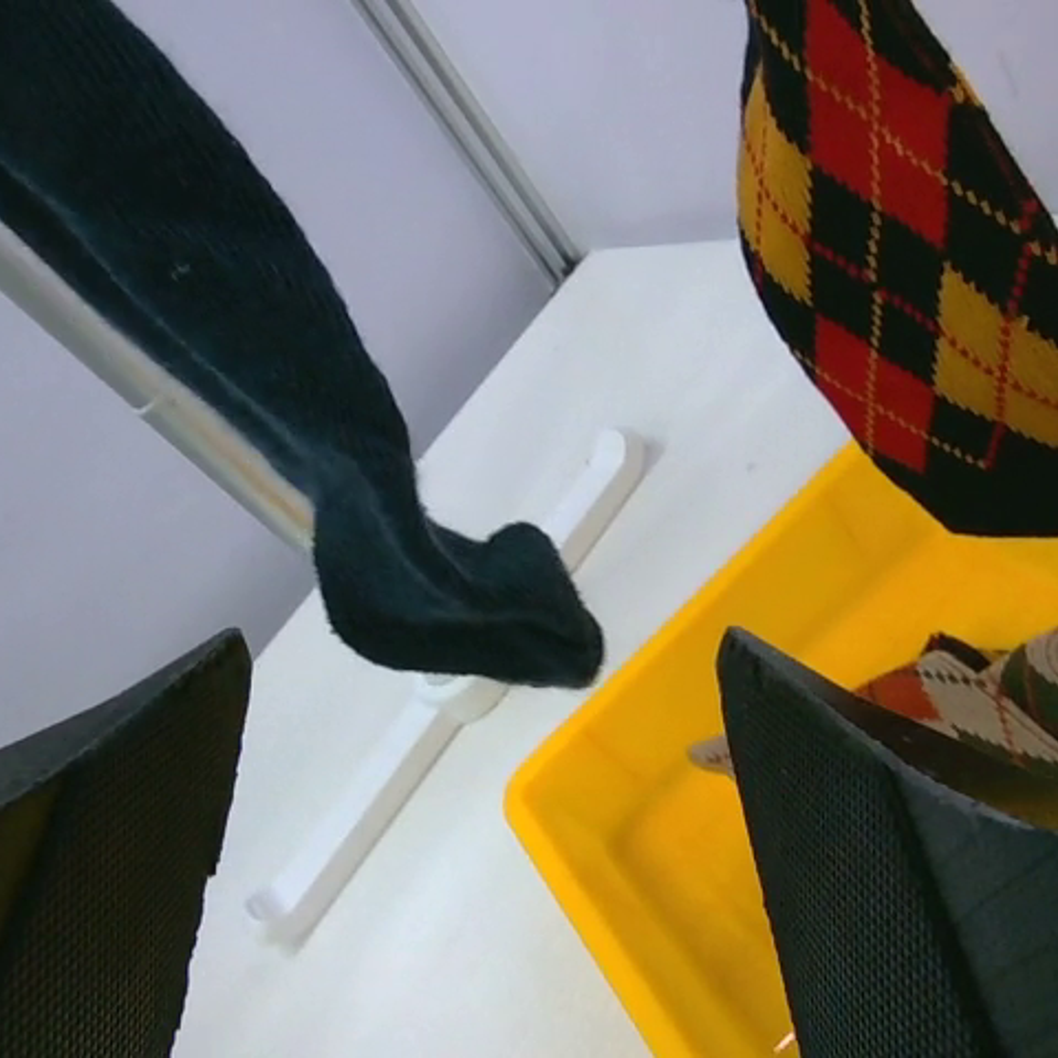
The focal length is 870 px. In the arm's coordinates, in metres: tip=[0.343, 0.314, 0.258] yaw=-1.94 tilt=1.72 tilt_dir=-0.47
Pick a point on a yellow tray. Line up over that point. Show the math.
Yellow tray: at (633, 836)
Where the gripper would land: below the image
Gap right in the image ~ -0.082 m
Gap up in the image ~ 0.113 m
Image right, in the arm's axes = (cos(yaw), sin(yaw)) = (cos(-1.94), sin(-1.94)) = (-0.361, -0.933)
Image up, in the arm's axes = (-sin(yaw), cos(yaw)) = (0.933, -0.361)
Move = gap right * image right + gap up * image up = -0.082 * (-0.361, -0.933) + 0.113 * (0.933, -0.361) = (0.135, 0.036) m
Target = tip + move = (0.343, 0.314) + (0.135, 0.036) = (0.478, 0.350) m
Distance to move = sqrt(0.135**2 + 0.036**2) = 0.140 m
Lined up already (within 0.02 m)? 0.140 >= 0.02, so no
